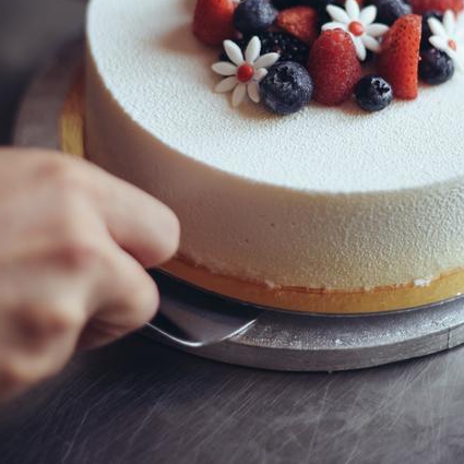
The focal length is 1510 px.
(1) i need the depth for the gold cake board at (370, 295)
(in m) Reply in plain English.
Solution: It's 0.565 m away.
(2) distance camera the cake at (338, 156)
(in m) Reply in plain English.
Solution: Close to 0.554 m.
(3) Estimate depth: the strawberry at (402, 56). (in m) Reply in plain English.
Solution: I'd estimate 0.570 m.
(4) Kindly provide the distance between the silver cake stand at (326, 330) and the cake at (338, 156). (in m) Reply in plain English.
Solution: roughly 0.065 m
(5) What's the spatial distance between the gold cake board at (370, 295) and the strawberry at (402, 56)? (in m) Reply in plain English.
Solution: My estimate is 0.090 m.
